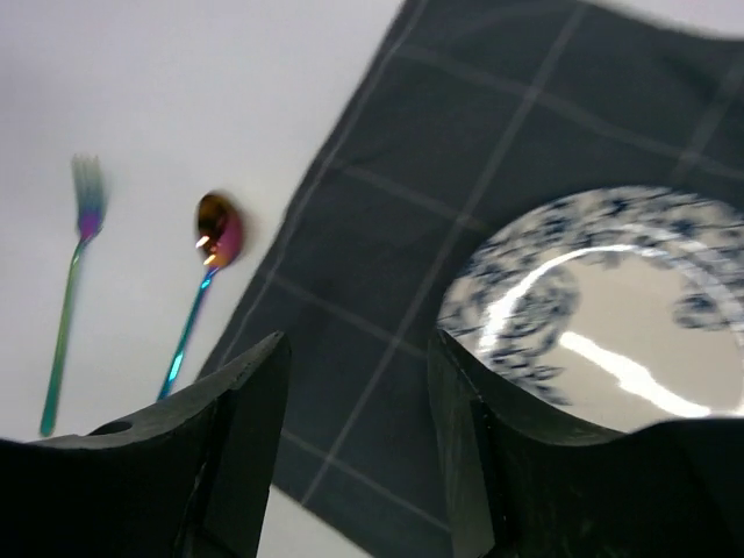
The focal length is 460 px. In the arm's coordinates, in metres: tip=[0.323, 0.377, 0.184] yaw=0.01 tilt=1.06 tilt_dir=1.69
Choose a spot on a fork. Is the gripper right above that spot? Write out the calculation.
Fork: at (70, 297)
Spot straight below the gripper: (410, 352)
Offset right in the picture: about -0.261 m
Offset up in the picture: about 0.045 m
Picture right, in the arm's axes = (cos(yaw), sin(yaw)) = (cos(0.01), sin(0.01)) = (1.000, 0.010)
Picture up, in the arm's axes = (-sin(yaw), cos(yaw)) = (-0.010, 1.000)
Move = offset right * picture right + offset up * picture up = -0.261 * (1.000, 0.010) + 0.045 * (-0.010, 1.000) = (-0.261, 0.042) m
New position = tip + move = (0.323, 0.377) + (-0.261, 0.042) = (0.062, 0.419) m
Length of the move = sqrt((-0.261)^2 + 0.042^2) = 0.264 m
Lined up (within 0.02 m)? 0.264 >= 0.02, so no
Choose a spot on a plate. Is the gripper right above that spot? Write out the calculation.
Plate: at (605, 302)
Spot straight below the gripper: (410, 352)
Offset right in the picture: about 0.116 m
Offset up in the picture: about 0.027 m
Picture right, in the arm's axes = (cos(yaw), sin(yaw)) = (cos(0.01), sin(0.01)) = (1.000, 0.010)
Picture up, in the arm's axes = (-sin(yaw), cos(yaw)) = (-0.010, 1.000)
Move = offset right * picture right + offset up * picture up = 0.116 * (1.000, 0.010) + 0.027 * (-0.010, 1.000) = (0.116, 0.028) m
New position = tip + move = (0.323, 0.377) + (0.116, 0.028) = (0.439, 0.405) m
Length of the move = sqrt(0.116^2 + 0.028^2) = 0.119 m
Lined up (within 0.02 m)? 0.119 >= 0.02, so no
